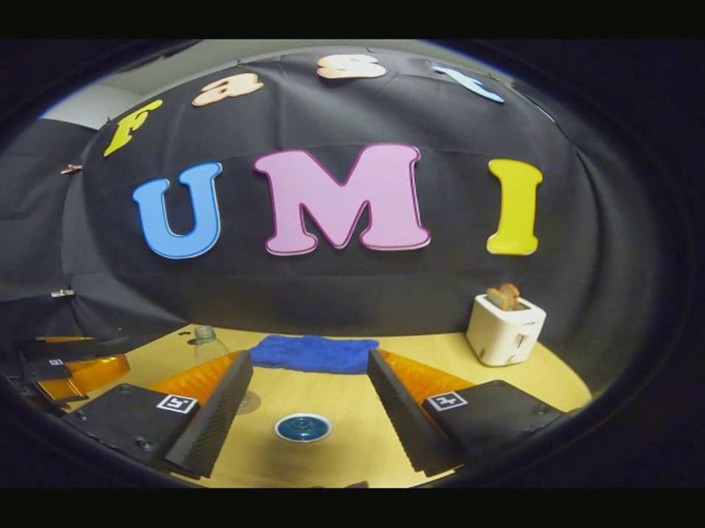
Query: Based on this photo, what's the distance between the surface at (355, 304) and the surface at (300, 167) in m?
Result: 0.423 meters.
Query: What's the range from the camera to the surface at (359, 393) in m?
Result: 0.413 meters.
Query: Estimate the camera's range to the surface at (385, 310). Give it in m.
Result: 0.596 meters.
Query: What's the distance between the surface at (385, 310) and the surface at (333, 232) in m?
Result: 0.262 meters.
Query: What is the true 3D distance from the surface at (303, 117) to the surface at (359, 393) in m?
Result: 0.781 meters.
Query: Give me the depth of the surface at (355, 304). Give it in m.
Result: 0.598 meters.
